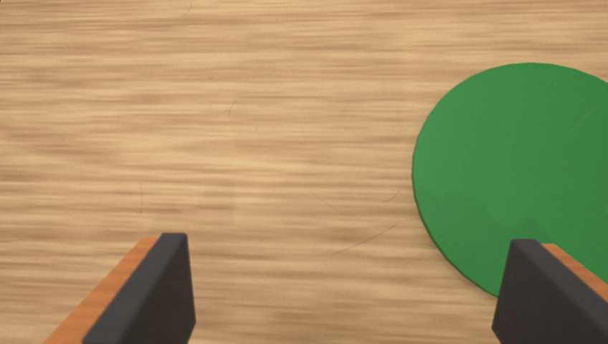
Tell me the distance between the camera and the coaster at 515,168. Answer: 14.0 centimetres
At what distance from the camera does point 74,282 appear? Answer: 14.5 centimetres
distance camera point 267,82 Answer: 16.2 centimetres
